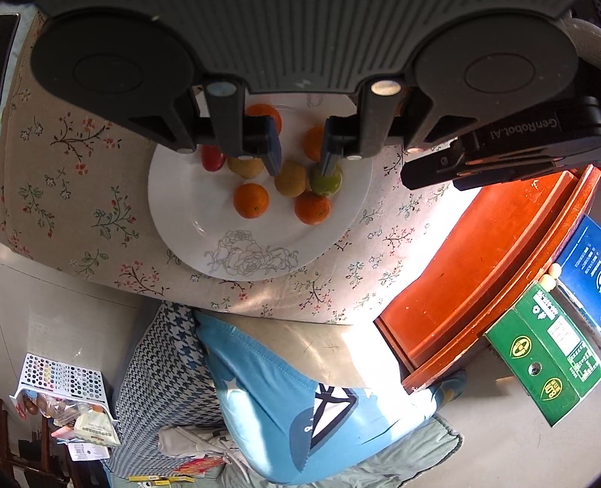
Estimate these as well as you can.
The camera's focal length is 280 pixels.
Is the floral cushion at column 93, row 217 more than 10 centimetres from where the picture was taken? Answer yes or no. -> Yes.
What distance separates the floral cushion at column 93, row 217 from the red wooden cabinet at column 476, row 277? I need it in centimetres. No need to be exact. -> 50
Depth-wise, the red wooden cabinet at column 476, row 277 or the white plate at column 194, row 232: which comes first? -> white plate
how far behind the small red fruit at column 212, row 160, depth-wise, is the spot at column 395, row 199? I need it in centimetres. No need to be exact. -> 14
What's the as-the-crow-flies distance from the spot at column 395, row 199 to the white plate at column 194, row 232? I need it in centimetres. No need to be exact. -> 23
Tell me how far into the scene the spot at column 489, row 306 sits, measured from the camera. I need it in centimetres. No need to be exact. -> 34
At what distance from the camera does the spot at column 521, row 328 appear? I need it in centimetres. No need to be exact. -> 29
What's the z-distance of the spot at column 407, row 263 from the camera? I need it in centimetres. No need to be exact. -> 42
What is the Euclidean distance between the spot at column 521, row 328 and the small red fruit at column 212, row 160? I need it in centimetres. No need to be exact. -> 42
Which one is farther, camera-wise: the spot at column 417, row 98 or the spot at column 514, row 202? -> spot at column 514, row 202
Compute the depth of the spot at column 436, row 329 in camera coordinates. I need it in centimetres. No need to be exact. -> 41
